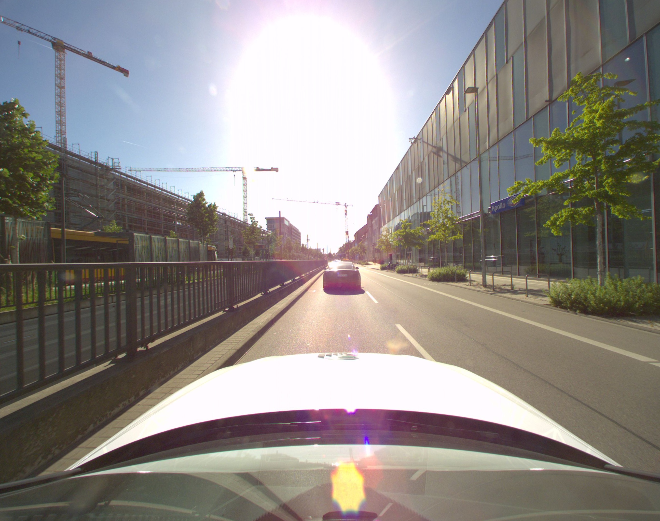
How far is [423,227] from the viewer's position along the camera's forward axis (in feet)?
104

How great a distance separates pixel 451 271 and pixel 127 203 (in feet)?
224

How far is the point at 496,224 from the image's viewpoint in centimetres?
1713

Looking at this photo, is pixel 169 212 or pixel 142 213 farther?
pixel 169 212

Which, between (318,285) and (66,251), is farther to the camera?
(318,285)

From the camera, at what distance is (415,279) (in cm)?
1808

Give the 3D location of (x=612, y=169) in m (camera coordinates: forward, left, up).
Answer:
(6.46, -7.26, 2.31)

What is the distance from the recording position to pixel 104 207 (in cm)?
4523

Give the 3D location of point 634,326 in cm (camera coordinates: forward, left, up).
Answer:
(546, -663, -147)

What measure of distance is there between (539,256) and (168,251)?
850 inches

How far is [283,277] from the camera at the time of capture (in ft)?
32.8

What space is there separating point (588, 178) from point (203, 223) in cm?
1892

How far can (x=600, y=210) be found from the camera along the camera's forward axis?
23.6 feet

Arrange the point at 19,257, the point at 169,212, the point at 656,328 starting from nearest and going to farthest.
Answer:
1. the point at 656,328
2. the point at 19,257
3. the point at 169,212

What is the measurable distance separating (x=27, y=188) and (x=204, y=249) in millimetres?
10137

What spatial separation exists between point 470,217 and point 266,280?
735 inches

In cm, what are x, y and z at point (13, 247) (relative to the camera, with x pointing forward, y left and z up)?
(703, 913, 31)

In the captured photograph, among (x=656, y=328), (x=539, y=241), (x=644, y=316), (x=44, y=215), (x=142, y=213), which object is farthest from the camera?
(x=142, y=213)

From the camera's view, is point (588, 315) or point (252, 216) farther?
point (252, 216)

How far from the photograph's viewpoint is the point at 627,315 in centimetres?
630

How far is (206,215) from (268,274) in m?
12.6

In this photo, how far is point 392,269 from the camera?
1321 inches

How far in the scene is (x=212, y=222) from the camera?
17553 mm
